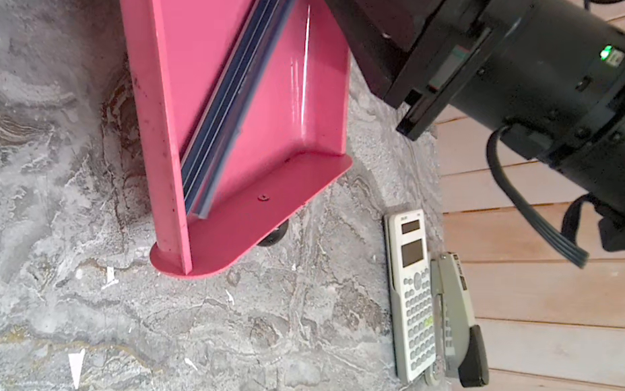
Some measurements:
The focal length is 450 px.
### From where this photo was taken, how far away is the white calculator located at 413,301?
53.8 centimeters

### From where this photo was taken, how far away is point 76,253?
21.4 centimeters

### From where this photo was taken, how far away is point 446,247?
71.8 centimeters

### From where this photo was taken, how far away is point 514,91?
23.5 centimeters

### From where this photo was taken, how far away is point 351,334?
44.8 centimeters

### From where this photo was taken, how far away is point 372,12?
24.0 centimeters

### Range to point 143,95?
18.8 centimeters

